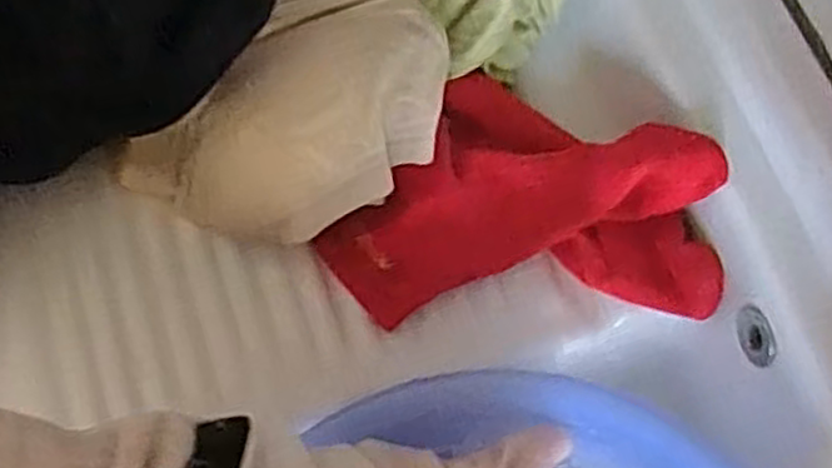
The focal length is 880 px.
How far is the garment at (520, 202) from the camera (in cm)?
45.2
